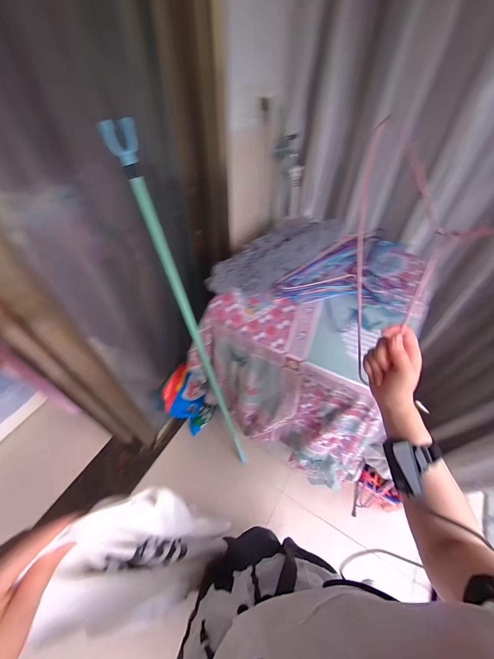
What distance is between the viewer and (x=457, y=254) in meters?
1.001

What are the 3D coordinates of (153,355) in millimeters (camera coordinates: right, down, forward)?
(-405, 114, 1165)

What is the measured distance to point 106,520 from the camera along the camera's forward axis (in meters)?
0.274

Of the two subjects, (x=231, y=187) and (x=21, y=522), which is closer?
(x=231, y=187)

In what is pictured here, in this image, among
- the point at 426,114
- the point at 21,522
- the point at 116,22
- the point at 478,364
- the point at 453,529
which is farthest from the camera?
the point at 21,522

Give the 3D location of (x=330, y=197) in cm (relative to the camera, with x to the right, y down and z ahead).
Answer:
(33.0, -51.8, 106.1)

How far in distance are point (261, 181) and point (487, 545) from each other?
43.43 inches

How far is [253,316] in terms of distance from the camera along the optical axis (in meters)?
0.773

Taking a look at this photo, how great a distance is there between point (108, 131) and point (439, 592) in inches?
36.04

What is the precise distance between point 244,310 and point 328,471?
0.589 m

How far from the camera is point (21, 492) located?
1455 mm

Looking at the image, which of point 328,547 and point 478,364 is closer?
point 328,547

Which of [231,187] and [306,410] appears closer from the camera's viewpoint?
[306,410]

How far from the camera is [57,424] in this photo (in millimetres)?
1538

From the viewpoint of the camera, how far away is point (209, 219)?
2.979ft

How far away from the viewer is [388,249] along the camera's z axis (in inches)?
33.13

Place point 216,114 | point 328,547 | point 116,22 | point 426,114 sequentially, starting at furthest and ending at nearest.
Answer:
point 328,547, point 426,114, point 216,114, point 116,22

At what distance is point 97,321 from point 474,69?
136.1cm

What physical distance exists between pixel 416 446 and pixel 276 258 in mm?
540

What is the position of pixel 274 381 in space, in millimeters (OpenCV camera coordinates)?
(82, 152, 790)

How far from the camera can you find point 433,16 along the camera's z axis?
717 mm

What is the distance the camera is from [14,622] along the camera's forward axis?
0.695 feet

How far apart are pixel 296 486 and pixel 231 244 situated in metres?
1.087
